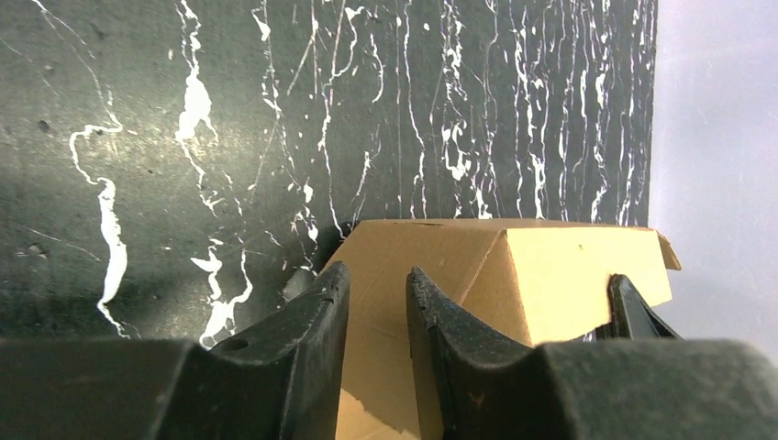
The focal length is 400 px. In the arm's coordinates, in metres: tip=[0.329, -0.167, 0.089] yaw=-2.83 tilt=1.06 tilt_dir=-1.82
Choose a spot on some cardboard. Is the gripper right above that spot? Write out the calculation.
Cardboard: at (525, 269)
Spot straight below the gripper: (277, 253)
Error right in the picture ≈ 0.049 m
Error up in the picture ≈ -0.001 m
Picture right, in the arm's axes = (cos(yaw), sin(yaw)) = (cos(-2.83), sin(-2.83)) = (-0.952, -0.307)
Picture up, in the arm's axes = (-sin(yaw), cos(yaw)) = (0.307, -0.952)
Move = error right * picture right + error up * picture up = 0.049 * (-0.952, -0.307) + (-0.001) * (0.307, -0.952) = (-0.047, -0.014) m
New position = tip + move = (0.329, -0.167) + (-0.047, -0.014) = (0.282, -0.181) m
Length of the move = sqrt((-0.047)^2 + (-0.014)^2) = 0.049 m
Lined up (within 0.02 m)? 0.049 >= 0.02, so no
